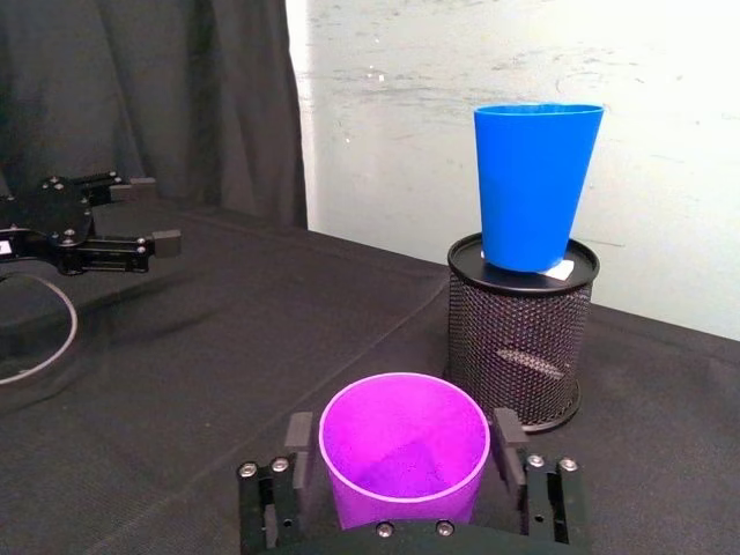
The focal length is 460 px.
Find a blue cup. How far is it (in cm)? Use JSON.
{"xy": [534, 186], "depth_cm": 21.8}
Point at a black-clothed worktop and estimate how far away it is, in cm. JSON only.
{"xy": [232, 348], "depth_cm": 36.5}
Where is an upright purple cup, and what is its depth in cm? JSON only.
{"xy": [404, 457], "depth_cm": 17.4}
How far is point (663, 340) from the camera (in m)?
0.355
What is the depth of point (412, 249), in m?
0.898
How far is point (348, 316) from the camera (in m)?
0.409
